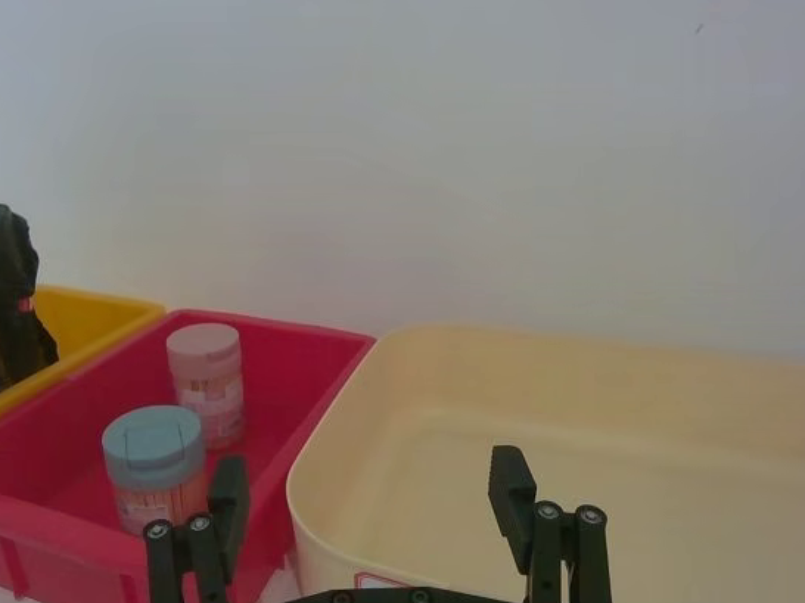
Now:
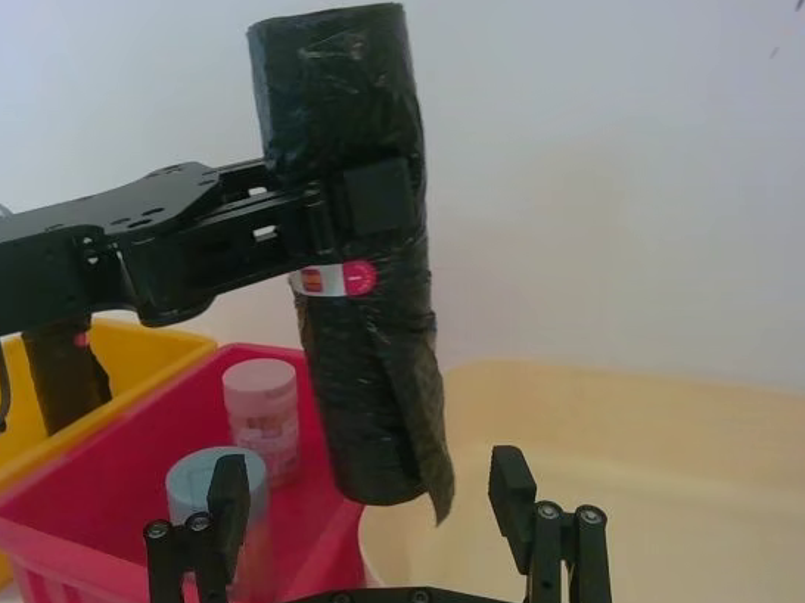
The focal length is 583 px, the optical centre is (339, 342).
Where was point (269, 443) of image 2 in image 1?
[212, 405]
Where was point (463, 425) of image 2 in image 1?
[403, 388]
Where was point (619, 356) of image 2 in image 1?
[552, 322]
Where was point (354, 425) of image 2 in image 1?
moved
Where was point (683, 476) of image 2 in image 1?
[605, 436]
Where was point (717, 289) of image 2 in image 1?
[641, 259]
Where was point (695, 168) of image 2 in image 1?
[622, 142]
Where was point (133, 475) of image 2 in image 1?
[76, 436]
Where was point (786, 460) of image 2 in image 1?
[696, 420]
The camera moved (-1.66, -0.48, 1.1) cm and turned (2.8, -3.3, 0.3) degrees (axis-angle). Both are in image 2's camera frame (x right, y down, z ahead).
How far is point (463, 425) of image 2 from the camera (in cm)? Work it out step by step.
Match in image 1: (403, 388)
Lens distortion: small
Corrected for the turn = (403, 388) rotated by (-2.8, 3.3, -0.3) degrees = (438, 417)
Shift in x = 438 - 463 = -25 px
Pixels from centre = 438 - 339 = 99 px
Depth = (focal length × move right - pixels from centre × move ahead) / shift = (583 × (-1.66) - 99 × 1.1) / (-25) = (-967.78 - 108.9) / (-25) = -1076.68 / (-25) = 43.1 cm
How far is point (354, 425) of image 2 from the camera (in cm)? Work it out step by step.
Match in image 1: it moved, so can't triangulate
Depth by eye ≈ 19.2 cm
